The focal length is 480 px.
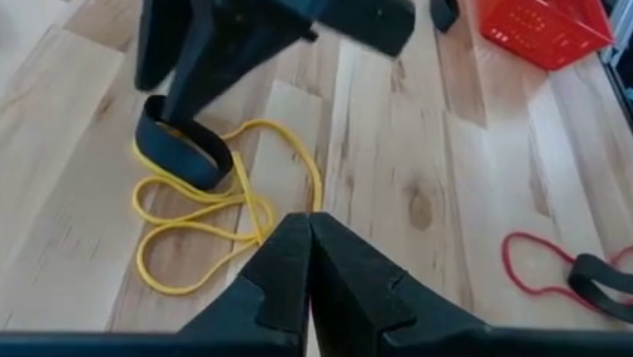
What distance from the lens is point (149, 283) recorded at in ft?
0.671

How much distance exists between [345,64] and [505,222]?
15.4 cm

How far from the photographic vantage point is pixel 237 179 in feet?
0.835

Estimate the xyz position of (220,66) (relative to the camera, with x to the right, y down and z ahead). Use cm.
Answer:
(-4.3, -5.0, 20.8)

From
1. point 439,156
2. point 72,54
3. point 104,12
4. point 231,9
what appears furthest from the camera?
point 439,156

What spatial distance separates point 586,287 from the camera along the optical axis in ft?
1.066

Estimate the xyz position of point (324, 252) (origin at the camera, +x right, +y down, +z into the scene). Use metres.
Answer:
(0.001, 0.013, 0.085)

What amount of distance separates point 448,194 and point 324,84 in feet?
0.359

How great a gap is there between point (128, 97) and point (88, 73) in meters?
0.025

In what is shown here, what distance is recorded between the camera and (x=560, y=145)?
42.5 centimetres

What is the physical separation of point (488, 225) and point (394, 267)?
0.268 m

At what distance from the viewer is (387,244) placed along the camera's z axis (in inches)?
11.01

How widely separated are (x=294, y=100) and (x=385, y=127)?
0.222 ft

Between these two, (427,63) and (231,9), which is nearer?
(231,9)

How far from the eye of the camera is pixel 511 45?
0.470 m

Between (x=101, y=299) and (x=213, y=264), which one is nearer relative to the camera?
(x=101, y=299)

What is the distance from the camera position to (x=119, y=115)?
9.54 inches

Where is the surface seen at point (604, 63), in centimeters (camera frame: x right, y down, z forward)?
(32.1, -13.0, 56.6)

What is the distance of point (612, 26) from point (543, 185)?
0.305m

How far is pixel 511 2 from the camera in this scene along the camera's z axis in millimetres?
435

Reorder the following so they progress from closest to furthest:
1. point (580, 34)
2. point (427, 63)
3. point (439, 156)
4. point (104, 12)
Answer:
point (104, 12) → point (439, 156) → point (427, 63) → point (580, 34)

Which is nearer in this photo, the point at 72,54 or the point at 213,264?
the point at 213,264

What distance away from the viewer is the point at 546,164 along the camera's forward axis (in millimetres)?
399
